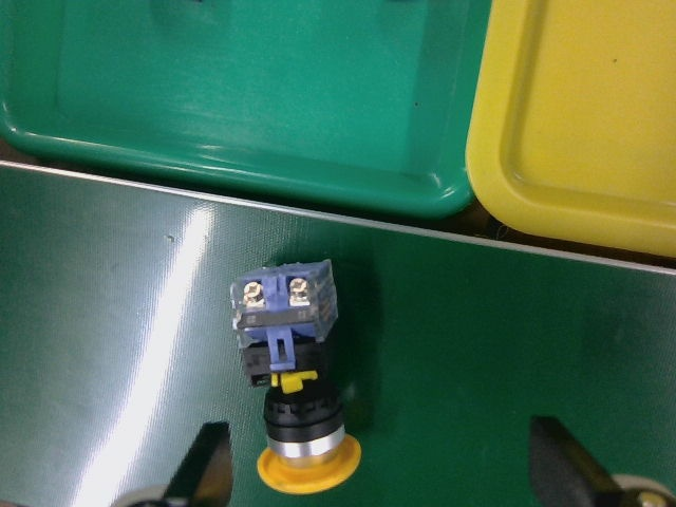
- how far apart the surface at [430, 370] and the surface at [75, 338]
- Around 149 mm, point to point.
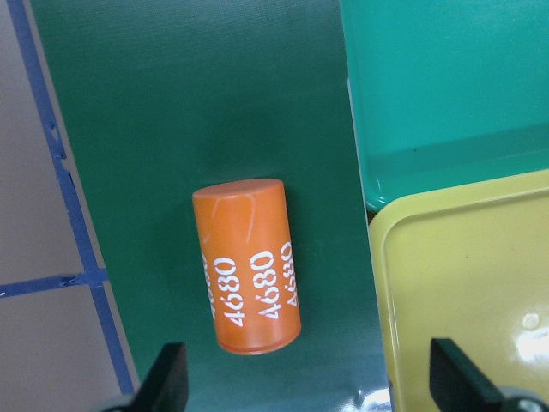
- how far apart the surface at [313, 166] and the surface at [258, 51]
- Around 66 mm, point to point.
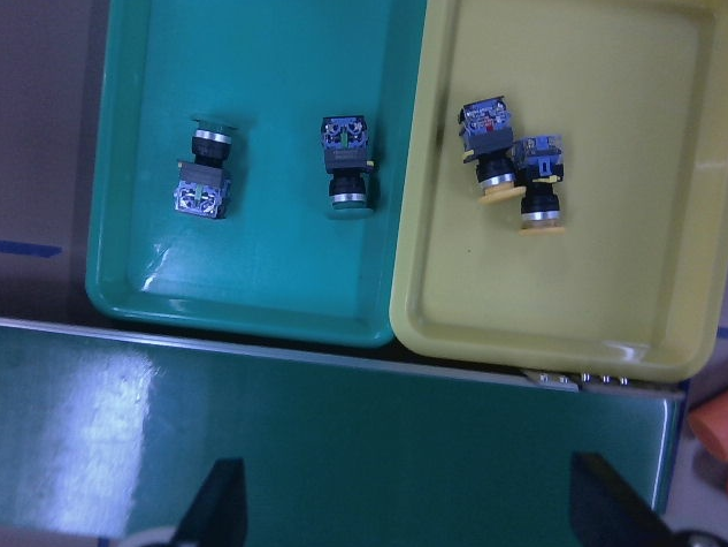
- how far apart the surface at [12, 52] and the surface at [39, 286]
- Around 190 mm, point to point.
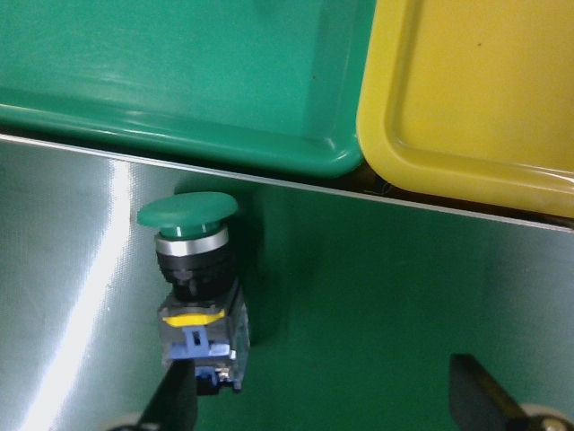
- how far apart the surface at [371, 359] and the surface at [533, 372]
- Around 75 mm, point to point.
